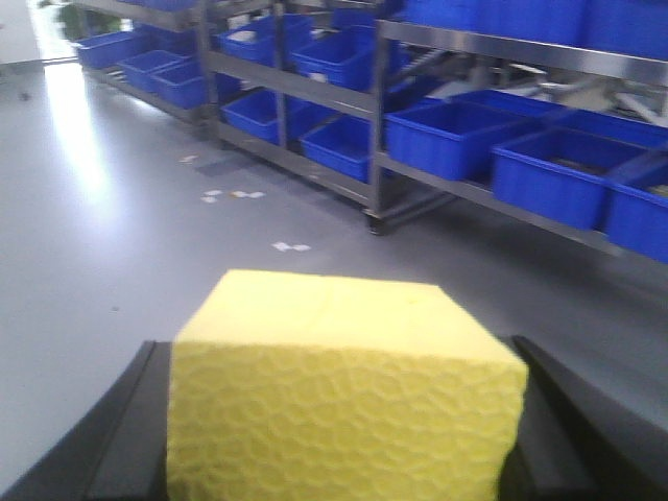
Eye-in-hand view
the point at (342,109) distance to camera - 85.0 in.
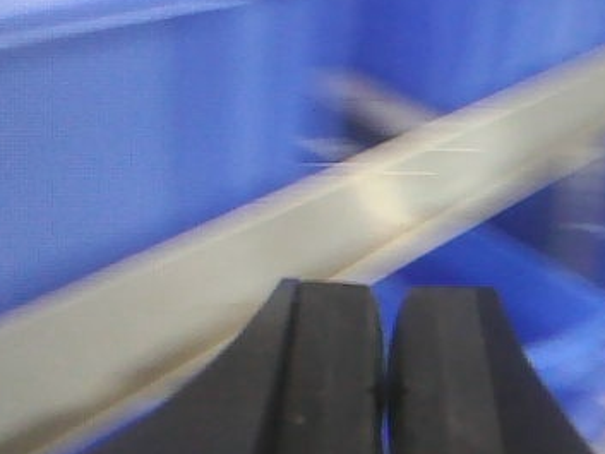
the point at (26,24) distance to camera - 13.4 in.
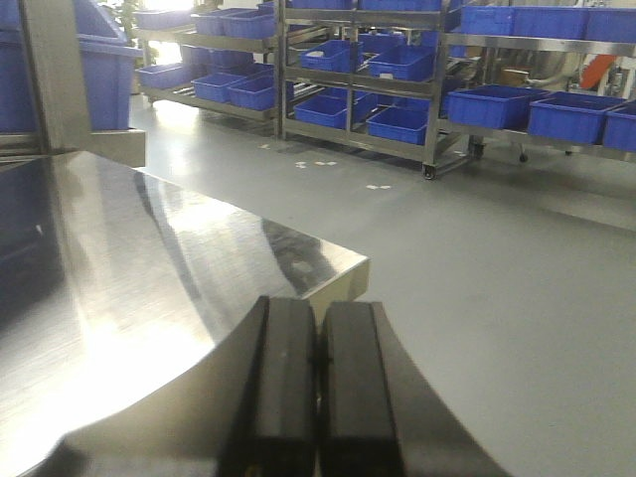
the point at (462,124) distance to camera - 107.1 in.
